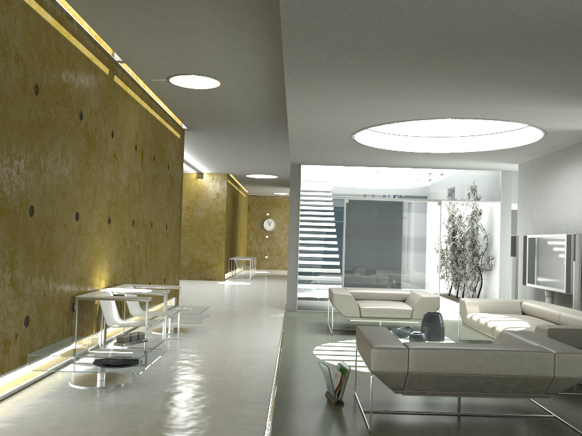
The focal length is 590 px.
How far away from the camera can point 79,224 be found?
19.3 feet

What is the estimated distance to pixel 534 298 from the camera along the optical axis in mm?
9124

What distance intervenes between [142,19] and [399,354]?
384 centimetres

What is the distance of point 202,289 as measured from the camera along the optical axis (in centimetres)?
1484

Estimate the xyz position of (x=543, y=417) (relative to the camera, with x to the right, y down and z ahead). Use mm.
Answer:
(1886, 1495, 4347)

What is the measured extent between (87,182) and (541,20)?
4.47 m

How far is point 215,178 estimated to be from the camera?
710 inches

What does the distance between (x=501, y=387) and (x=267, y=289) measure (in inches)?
458

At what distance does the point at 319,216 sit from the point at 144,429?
726 centimetres

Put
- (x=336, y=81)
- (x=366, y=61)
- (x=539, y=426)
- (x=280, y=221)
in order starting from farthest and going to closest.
(x=280, y=221) > (x=336, y=81) > (x=366, y=61) > (x=539, y=426)

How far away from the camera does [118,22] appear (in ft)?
18.5

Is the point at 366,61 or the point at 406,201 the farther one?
the point at 406,201

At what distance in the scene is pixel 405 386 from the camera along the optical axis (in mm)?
4009

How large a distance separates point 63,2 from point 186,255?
13.0m

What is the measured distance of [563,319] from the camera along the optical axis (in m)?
6.37

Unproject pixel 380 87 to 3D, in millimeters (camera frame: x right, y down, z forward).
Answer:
(822, -1197, 5386)

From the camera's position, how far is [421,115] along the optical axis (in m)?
6.48

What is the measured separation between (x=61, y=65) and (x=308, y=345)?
13.5 feet

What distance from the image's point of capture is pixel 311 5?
3581 mm

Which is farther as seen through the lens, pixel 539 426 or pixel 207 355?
pixel 207 355

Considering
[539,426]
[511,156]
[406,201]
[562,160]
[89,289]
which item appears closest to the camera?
[539,426]

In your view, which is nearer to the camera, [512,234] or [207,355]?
[207,355]

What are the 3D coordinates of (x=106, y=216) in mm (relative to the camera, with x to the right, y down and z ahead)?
(-2103, -18, 6693)
